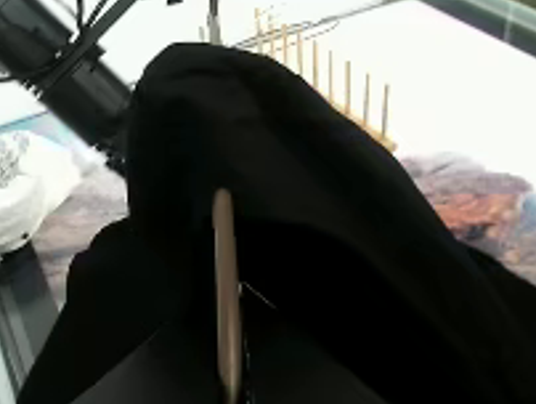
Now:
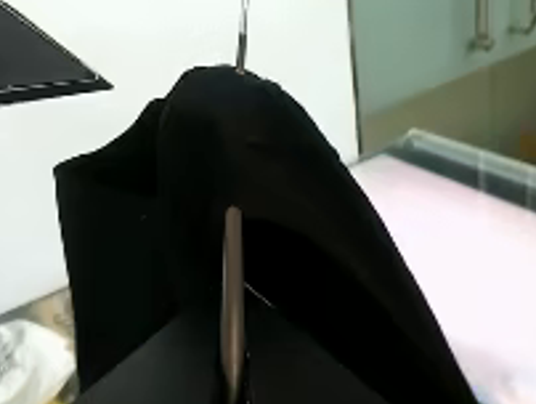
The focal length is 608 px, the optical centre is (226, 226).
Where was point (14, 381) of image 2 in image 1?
[18, 187]
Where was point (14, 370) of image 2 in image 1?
[19, 177]
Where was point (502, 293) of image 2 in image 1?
[510, 150]
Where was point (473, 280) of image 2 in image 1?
[483, 134]
